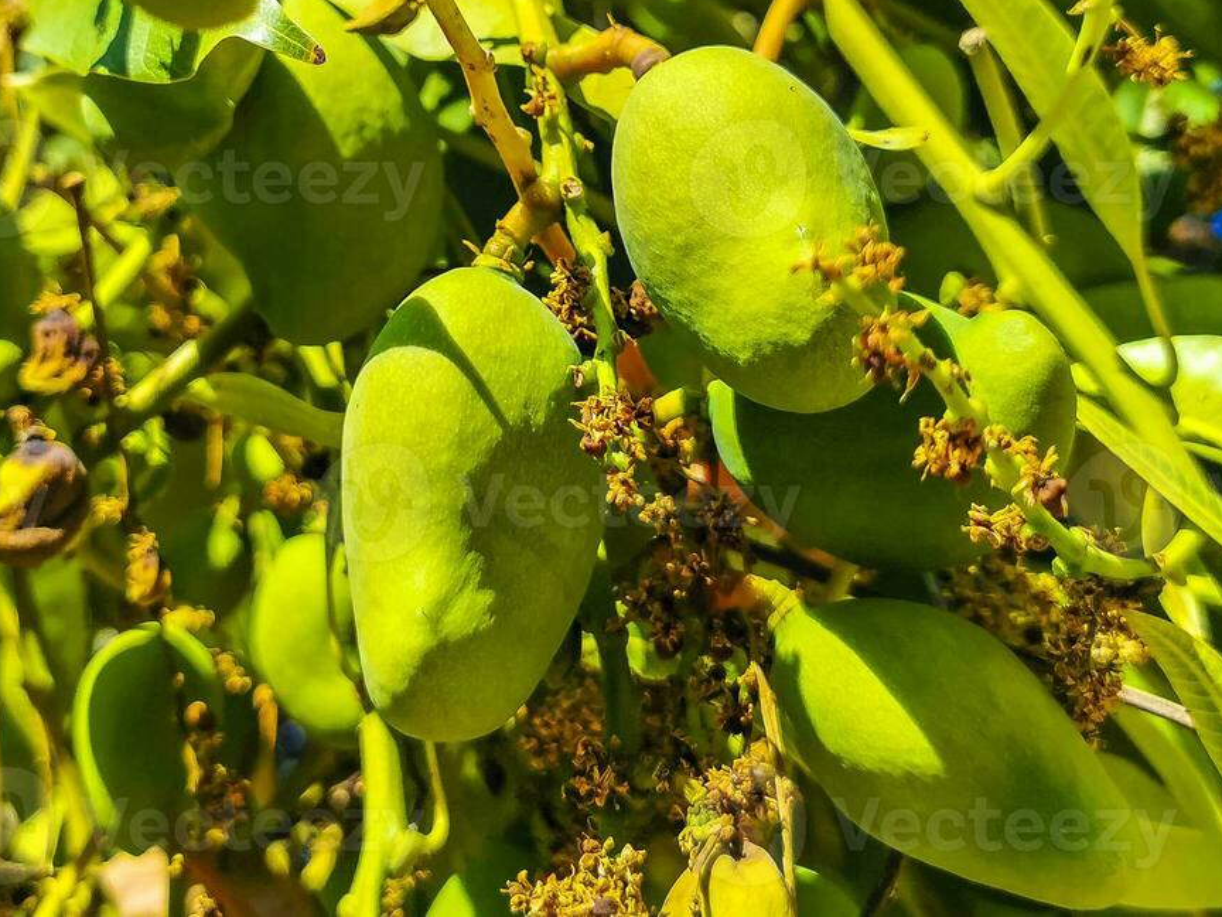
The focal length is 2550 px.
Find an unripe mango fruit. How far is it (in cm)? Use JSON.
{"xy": [467, 503], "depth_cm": 50.9}
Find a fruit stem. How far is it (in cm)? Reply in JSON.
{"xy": [543, 54], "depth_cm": 57.3}
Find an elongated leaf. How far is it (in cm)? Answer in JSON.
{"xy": [1037, 65], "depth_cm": 58.0}
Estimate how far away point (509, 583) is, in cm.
51.2
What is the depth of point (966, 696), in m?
0.540
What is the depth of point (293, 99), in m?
0.607
